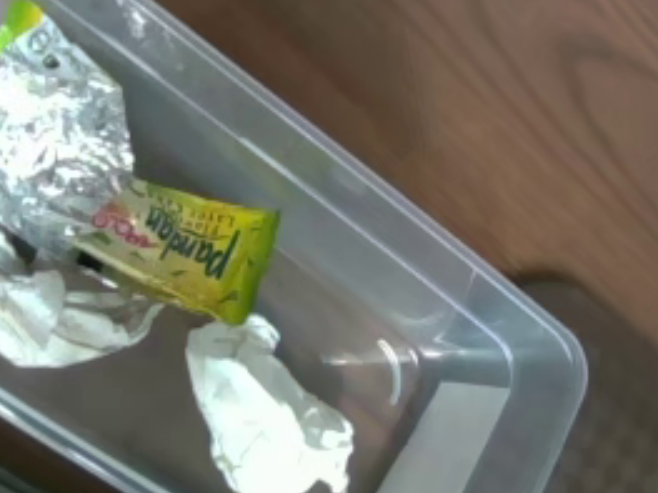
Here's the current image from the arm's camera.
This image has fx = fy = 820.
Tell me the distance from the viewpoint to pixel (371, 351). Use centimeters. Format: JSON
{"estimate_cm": 38.6}

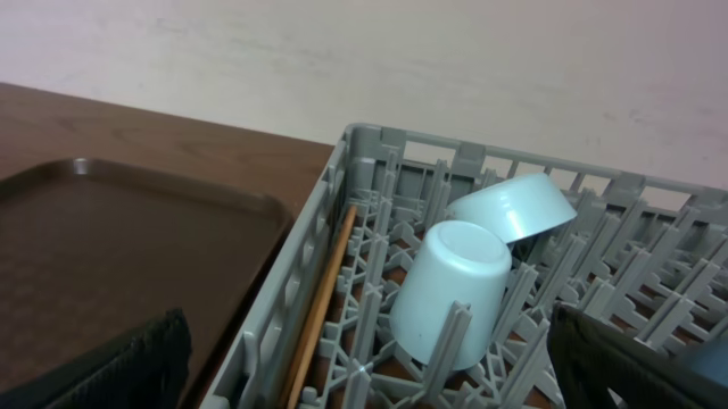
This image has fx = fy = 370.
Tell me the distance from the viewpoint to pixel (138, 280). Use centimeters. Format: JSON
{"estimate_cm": 31.1}

